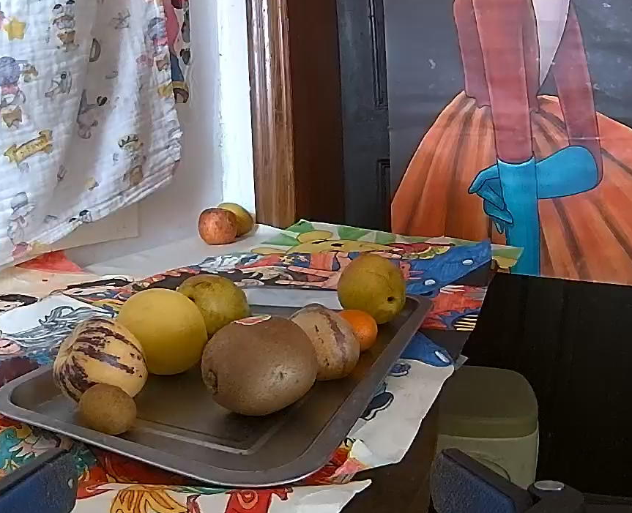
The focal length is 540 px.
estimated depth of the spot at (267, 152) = 92.5 centimeters.
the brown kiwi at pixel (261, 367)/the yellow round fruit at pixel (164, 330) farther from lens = The yellow round fruit.
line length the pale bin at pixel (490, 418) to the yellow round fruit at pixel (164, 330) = 64.6 centimeters.
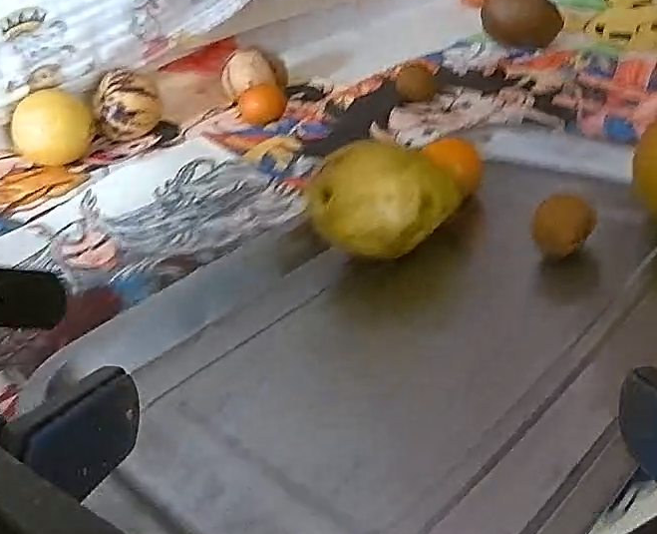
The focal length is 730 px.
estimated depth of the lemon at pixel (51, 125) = 47.9 centimeters.
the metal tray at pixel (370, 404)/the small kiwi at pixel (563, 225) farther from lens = The small kiwi.
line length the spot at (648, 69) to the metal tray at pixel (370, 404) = 34.2 centimeters.
